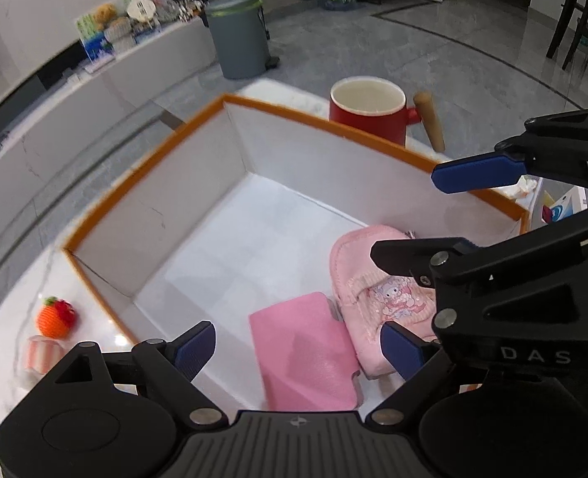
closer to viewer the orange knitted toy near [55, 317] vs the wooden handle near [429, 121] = the orange knitted toy
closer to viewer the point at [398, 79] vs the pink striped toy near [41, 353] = the pink striped toy near [41, 353]
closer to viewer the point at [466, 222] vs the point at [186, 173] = the point at [466, 222]
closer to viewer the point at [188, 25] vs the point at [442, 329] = the point at [442, 329]
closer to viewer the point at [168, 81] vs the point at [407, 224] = the point at [407, 224]
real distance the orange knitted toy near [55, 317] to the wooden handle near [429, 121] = 0.481 metres
